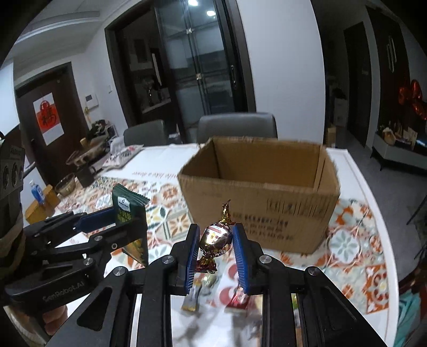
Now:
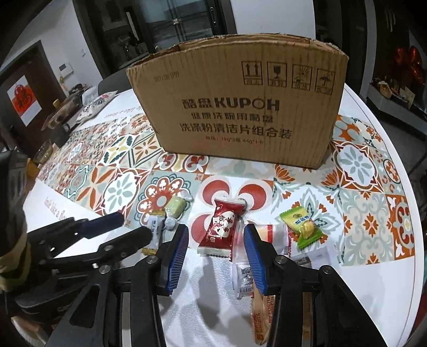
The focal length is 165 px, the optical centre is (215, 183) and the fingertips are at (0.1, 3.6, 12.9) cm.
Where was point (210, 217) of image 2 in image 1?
[233, 289]
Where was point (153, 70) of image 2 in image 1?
[202, 187]
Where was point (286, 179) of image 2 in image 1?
[288, 263]
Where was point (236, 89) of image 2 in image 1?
[260, 212]
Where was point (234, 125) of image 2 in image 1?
[255, 231]
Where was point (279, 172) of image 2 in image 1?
[283, 258]
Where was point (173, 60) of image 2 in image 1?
[219, 187]
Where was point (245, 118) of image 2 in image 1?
[264, 228]
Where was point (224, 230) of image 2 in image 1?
[243, 299]
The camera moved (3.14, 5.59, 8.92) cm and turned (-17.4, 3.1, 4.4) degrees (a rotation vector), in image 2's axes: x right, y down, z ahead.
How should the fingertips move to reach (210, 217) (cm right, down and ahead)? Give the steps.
Same point in image 1: (233, 289)
Lens distortion: too large to triangulate
Estimated depth ≈ 18.4 cm
Right of the camera = (x − centre x) × depth ÷ focal length = (210 − 215) × 18.4 ÷ 165 = -0.6 cm
Down from the camera = (y − centre y) × depth ÷ focal length = (217 − 183) × 18.4 ÷ 165 = 3.8 cm
Offset = (right, down, depth) − fingertips = (-0.6, 3.8, 18.4) − (0.1, 3.6, 12.9) = (-0.7, 0.2, 5.5) cm
Between the fingers? no
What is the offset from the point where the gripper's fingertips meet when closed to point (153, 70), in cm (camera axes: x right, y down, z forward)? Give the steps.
Same point in image 1: (202, 187)
Lens distortion: too large to triangulate
Estimated depth ≈ 13.2 cm
Right of the camera ≈ -6.4 cm
Down from the camera ≈ -11.7 cm
Offset = (right, down, depth) − fingertips = (-6.4, -11.7, 13.2) − (0.1, 3.6, 12.9) = (-6.5, -15.3, 0.3) cm
Between the fingers? no
